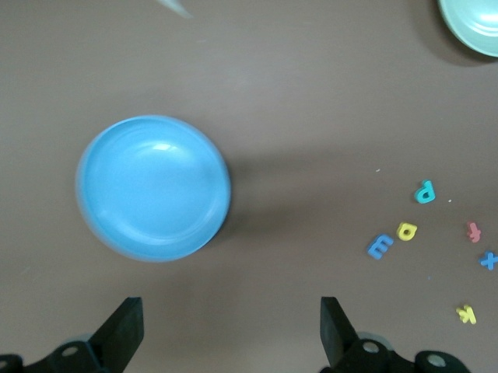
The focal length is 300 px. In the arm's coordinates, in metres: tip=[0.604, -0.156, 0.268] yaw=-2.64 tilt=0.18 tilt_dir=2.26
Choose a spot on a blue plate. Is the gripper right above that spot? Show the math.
Blue plate: at (152, 180)
Going straight down, the gripper lands at: (237, 184)
Error right in the picture ≈ -0.116 m
Error up in the picture ≈ 0.009 m
Picture right, in the arm's axes = (cos(yaw), sin(yaw)) = (cos(-2.64), sin(-2.64)) = (-0.877, -0.481)
Picture up, in the arm's axes = (-sin(yaw), cos(yaw)) = (0.481, -0.877)
Move = error right * picture right + error up * picture up = -0.116 * (-0.877, -0.481) + 0.009 * (0.481, -0.877) = (0.106, 0.048) m
Goal = tip + move = (0.604, -0.156) + (0.106, 0.048) = (0.710, -0.108) m
Length of the move = sqrt(0.106^2 + 0.048^2) = 0.116 m
Lined up (within 0.02 m)? 0.116 >= 0.02, so no
